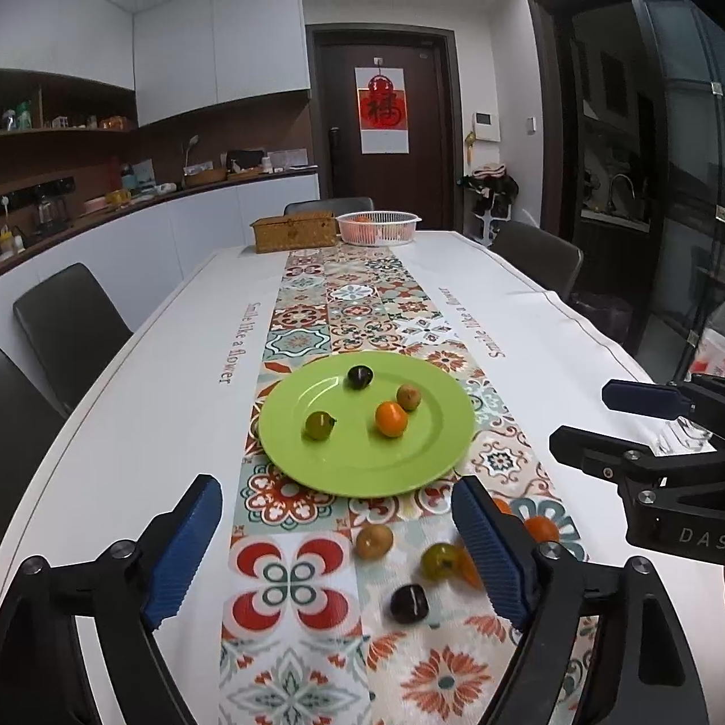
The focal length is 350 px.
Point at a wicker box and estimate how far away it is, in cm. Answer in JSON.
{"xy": [300, 229], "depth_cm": 99.2}
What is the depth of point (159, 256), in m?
1.58
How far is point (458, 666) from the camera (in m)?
0.16
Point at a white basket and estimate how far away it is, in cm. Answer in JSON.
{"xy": [363, 227], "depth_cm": 95.4}
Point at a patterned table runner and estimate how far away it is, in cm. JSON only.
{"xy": [313, 656], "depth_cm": 18.2}
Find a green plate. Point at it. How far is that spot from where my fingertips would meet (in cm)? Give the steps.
Where the fingertips would meet: pixel (335, 477), depth ≈ 13.1 cm
Green plate: pixel (357, 463), depth ≈ 31.7 cm
Ahead = object depth - fingertip depth = 31.7 - 13.1 = 18.6 cm
Right of the fingertips ≈ 2.0 cm
Down from the fingertips ≈ 3.6 cm
Total distance = √(ahead² + right² + down²) = √(18.6² + 2.0² + 3.6²) = 19.1 cm
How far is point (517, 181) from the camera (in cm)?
172.0
